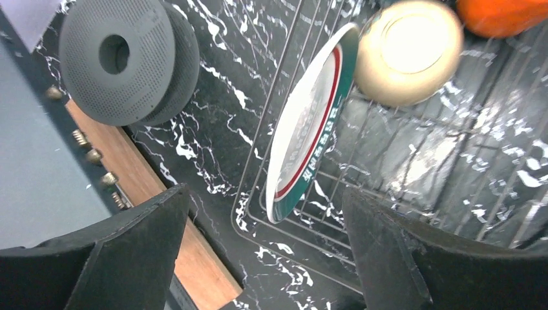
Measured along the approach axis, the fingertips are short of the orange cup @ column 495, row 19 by 18.7 cm.
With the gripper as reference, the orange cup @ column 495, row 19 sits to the right.
